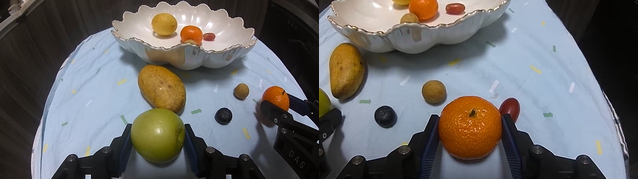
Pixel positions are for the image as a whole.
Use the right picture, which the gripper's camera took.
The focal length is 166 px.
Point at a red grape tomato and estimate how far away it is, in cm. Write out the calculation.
Location: (510, 106)
Edges: (501, 102), (520, 112)
Span in the image = √((520 − 501)² + (112 − 102)²) = 21 px
True span ≈ 1.8 cm
Depth = focal length × true span / span in the image = 166 × 1.8 / 21 = 14.2 cm
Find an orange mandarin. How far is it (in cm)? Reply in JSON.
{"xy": [470, 127], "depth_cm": 9.6}
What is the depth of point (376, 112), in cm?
13.4
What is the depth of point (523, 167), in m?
0.06
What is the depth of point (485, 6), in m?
0.25
